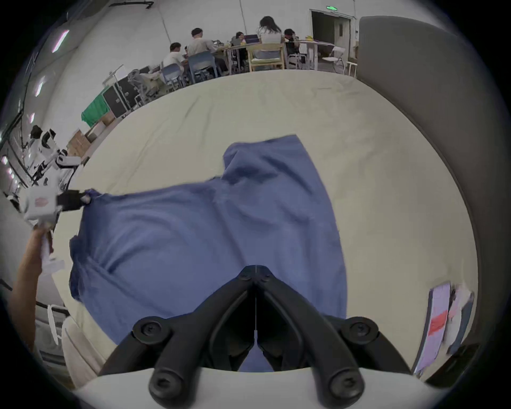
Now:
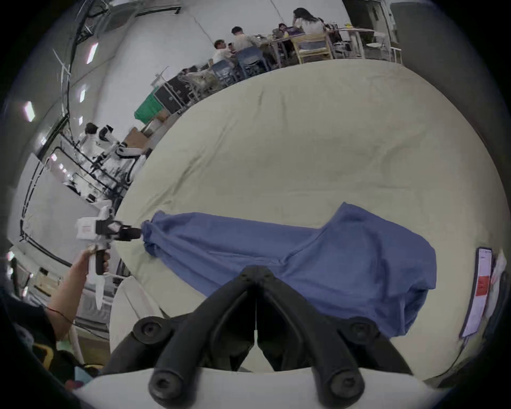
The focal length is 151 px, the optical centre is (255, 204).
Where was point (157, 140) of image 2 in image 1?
[98, 145]
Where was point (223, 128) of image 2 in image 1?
[143, 148]
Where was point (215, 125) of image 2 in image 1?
[138, 142]
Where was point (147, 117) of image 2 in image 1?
[93, 119]
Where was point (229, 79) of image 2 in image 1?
[178, 84]
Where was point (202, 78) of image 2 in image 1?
[152, 80]
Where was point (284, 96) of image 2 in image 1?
[211, 110]
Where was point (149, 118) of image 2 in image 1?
[94, 120]
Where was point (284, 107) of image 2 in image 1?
[207, 124]
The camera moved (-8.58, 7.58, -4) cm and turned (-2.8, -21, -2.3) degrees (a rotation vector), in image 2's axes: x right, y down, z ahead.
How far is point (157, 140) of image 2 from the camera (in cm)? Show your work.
Same point in image 1: (98, 145)
Lens distortion: too large to triangulate
Depth ≈ 381.9 cm
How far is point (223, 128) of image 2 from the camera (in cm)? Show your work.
Same point in image 1: (143, 148)
Lens distortion: too large to triangulate
Depth ≈ 56.2 cm
